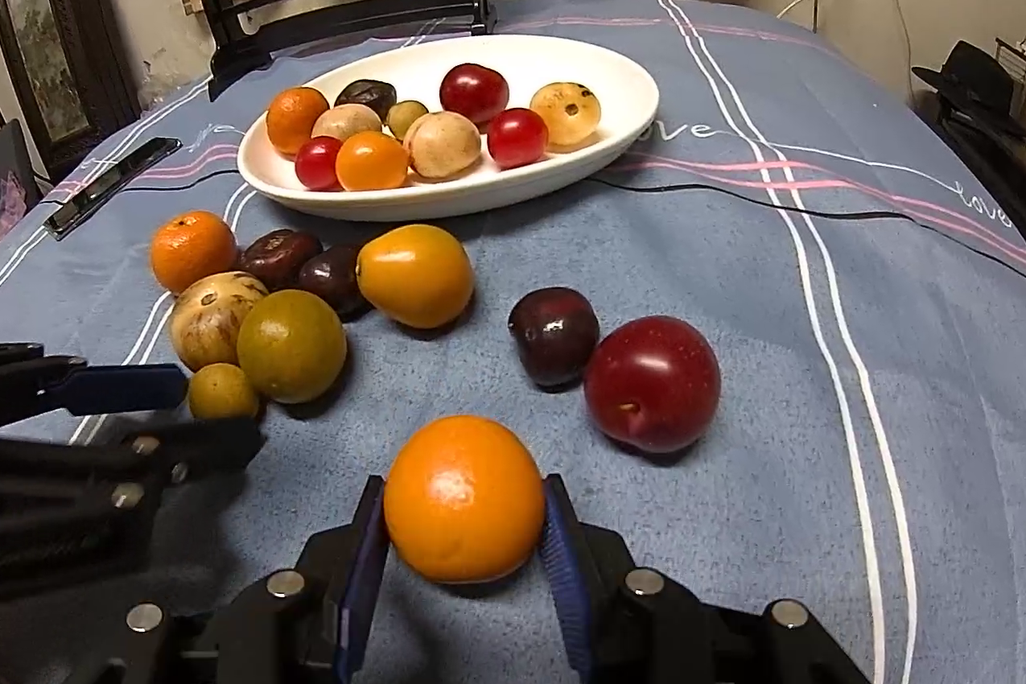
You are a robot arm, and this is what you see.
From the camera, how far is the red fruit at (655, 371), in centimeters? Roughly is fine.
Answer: 12 cm or so.
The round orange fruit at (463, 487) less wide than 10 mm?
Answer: no
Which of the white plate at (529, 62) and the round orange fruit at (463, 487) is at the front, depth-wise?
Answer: The closer one is the round orange fruit.
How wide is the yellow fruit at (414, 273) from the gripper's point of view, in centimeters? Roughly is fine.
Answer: I'd estimate 4 cm.
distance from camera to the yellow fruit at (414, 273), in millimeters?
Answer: Depth: 162 mm.
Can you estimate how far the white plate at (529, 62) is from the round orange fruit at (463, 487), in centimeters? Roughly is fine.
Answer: It comes to 34 cm.
